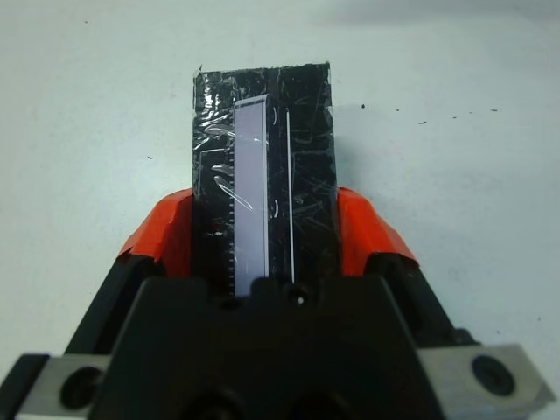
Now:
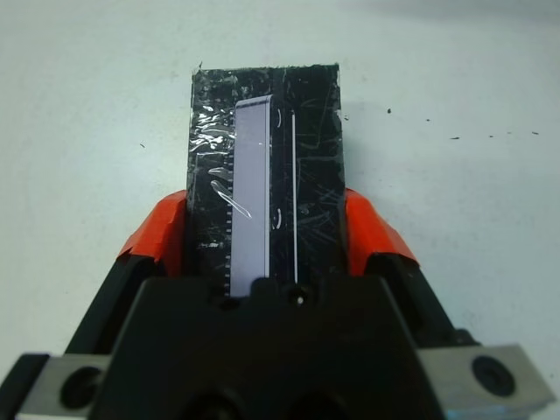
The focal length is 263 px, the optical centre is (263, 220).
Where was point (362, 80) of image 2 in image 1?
[336, 85]
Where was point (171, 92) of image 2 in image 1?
[174, 114]
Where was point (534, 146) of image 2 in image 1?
[494, 120]
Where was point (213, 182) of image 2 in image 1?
[216, 177]
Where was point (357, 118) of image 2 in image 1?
[335, 116]
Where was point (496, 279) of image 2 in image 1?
[473, 237]
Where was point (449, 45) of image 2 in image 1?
[409, 46]
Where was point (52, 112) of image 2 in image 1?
[73, 143]
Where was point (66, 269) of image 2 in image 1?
[94, 274]
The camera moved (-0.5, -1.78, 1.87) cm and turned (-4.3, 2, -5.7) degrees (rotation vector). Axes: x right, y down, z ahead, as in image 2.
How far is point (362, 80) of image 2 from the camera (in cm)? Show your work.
Same point in image 1: (336, 85)
Lens distortion: small
With the camera's turn undone = (336, 85) rotated by (4.3, -2, 5.7) degrees = (343, 68)
Shift in x = 343 - 362 = -19 px
Pixels from centre = 343 - 263 = 80 px
Depth = (focal length × move right - pixels from centre × move ahead) / shift = (263 × (-0.5) - 80 × 1.87) / (-19) = (-131.5 - 149.6) / (-19) = -281.1 / (-19) = 14.8 cm
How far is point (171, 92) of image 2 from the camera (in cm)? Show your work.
Same point in image 1: (174, 114)
Lens distortion: small
With the camera's turn undone = (174, 114) rotated by (4.3, -2, 5.7) degrees = (173, 80)
Shift in y = 80 - 92 = -12 px
Pixels from centre = 80 - 220 = -140 px
Depth = (focal length × move down - pixels from centre × move ahead) / shift = (263 × (-1.78) - (-140) × 1.87) / (-12) = (-468.14 - (-261.8)) / (-12) = -206.34 / (-12) = 17.2 cm
